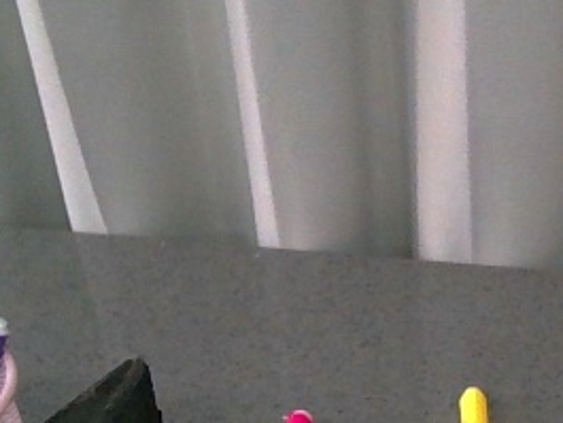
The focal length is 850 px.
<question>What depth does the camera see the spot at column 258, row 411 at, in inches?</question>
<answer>about 21 inches</answer>
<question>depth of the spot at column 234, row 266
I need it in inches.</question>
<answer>about 27 inches</answer>
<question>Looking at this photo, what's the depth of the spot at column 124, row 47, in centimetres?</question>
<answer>about 67 centimetres</answer>
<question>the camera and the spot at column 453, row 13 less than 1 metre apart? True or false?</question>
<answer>true</answer>
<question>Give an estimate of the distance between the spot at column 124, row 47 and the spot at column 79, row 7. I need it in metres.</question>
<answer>about 0.05 metres</answer>
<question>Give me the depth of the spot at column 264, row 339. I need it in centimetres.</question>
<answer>about 59 centimetres</answer>
